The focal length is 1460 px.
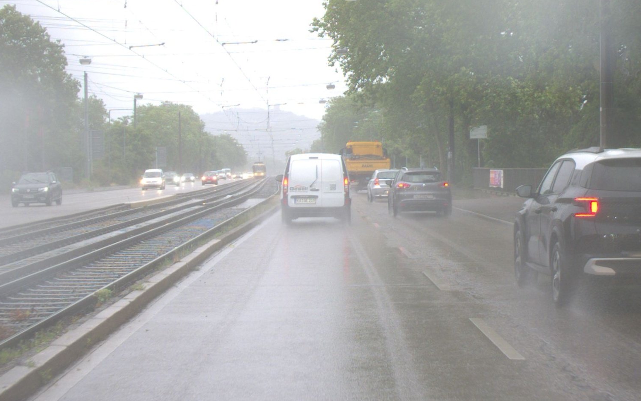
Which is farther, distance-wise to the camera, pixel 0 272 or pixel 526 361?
pixel 0 272

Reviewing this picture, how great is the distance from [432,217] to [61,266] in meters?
17.6

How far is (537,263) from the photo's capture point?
1382 cm

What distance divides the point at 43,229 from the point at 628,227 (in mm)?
29155

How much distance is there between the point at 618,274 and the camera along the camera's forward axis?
13.7 meters

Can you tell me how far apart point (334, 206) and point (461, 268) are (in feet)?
48.0

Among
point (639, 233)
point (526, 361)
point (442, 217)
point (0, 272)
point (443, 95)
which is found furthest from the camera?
point (443, 95)

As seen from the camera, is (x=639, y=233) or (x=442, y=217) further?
(x=442, y=217)

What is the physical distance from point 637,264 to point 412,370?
12.2 ft

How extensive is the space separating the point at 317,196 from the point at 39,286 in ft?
48.0

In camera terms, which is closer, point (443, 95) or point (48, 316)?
point (48, 316)

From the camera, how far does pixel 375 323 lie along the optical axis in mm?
13758

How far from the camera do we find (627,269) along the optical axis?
1367 cm

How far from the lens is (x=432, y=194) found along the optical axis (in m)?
42.0

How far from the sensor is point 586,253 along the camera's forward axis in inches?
542

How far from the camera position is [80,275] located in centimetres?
2377

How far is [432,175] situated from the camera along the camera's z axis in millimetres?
42459

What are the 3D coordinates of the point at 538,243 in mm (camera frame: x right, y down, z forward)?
(2512, 496, 16805)

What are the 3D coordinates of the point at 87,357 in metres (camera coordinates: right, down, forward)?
(-1.79, 1.19, 11.28)

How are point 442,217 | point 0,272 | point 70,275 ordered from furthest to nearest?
point 442,217, point 0,272, point 70,275

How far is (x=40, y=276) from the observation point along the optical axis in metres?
24.5

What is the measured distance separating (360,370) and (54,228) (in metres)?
32.2

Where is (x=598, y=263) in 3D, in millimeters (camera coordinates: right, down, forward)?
(2610, 587, 13707)
